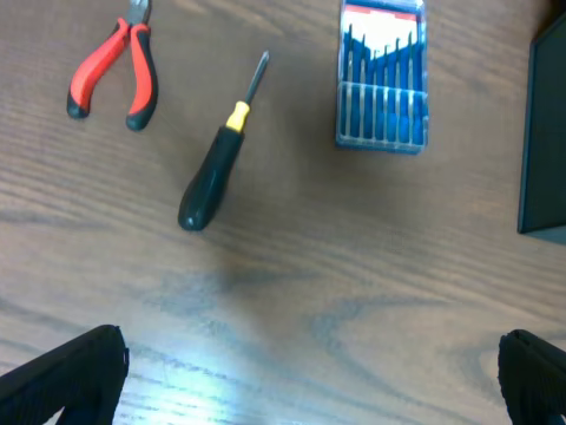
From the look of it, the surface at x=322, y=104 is 29.9 cm from the camera.
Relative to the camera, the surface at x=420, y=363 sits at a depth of 26.3 cm.
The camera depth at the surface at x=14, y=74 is 28.6 cm.
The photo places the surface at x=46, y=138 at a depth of 27.8 cm.
